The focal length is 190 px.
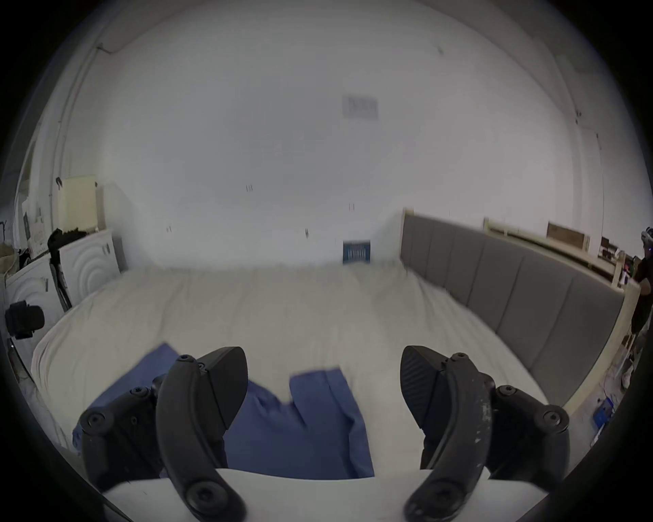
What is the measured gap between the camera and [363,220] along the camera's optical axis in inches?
45.69

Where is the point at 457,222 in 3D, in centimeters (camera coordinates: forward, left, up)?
(121.3, -98.1, 29.5)

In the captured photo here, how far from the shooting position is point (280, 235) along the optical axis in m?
1.140

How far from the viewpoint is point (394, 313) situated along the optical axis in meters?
0.619

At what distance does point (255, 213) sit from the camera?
42.75 inches

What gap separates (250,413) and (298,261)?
96.3 cm

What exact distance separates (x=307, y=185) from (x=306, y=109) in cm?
48.2

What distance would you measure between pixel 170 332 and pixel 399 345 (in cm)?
71.6

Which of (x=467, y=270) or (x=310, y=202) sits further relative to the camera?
(x=310, y=202)

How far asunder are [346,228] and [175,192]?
1171 millimetres

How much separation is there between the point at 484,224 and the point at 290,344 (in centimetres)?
167.3

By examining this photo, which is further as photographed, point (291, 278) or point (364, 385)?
point (291, 278)

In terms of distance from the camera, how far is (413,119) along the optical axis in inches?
38.00

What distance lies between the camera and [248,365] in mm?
416

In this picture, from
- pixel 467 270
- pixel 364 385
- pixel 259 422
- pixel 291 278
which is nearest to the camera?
pixel 259 422

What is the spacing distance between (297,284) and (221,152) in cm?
92.1

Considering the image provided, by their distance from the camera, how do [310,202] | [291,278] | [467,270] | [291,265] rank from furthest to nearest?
[291,265] > [310,202] > [291,278] > [467,270]

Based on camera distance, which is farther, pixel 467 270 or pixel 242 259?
pixel 242 259

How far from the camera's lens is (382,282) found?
0.858 m

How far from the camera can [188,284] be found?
82.6 centimetres

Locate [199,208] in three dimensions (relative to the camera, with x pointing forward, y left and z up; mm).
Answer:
(1031, 809, 340)

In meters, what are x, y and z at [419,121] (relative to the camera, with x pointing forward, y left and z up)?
(0.971, -0.618, 0.931)

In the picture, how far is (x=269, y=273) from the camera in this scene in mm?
1017
